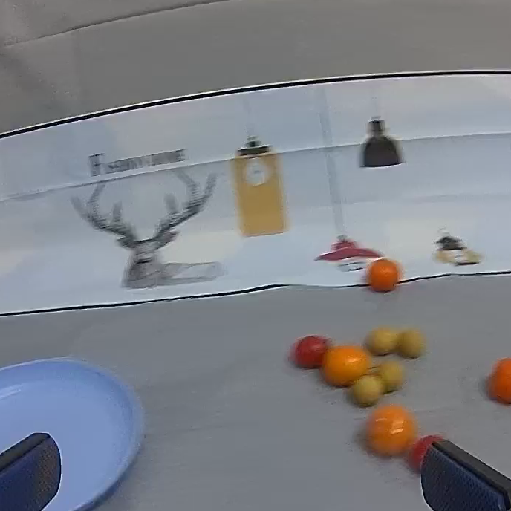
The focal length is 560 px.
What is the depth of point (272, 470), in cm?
40.3
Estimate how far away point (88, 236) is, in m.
0.734
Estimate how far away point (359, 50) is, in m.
0.660
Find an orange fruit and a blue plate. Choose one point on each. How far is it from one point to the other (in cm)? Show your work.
Orange fruit: pixel (344, 362), depth ≈ 47.0 cm
Blue plate: pixel (76, 402), depth ≈ 47.1 cm
Difference in the image plane ≈ 23.6 cm
Depth difference = 47.1 − 47.0 = 0.1 cm
Total distance = √(difference in the image plane² + depth difference²) = √(23.6² + 0.1²) = 23.6 cm
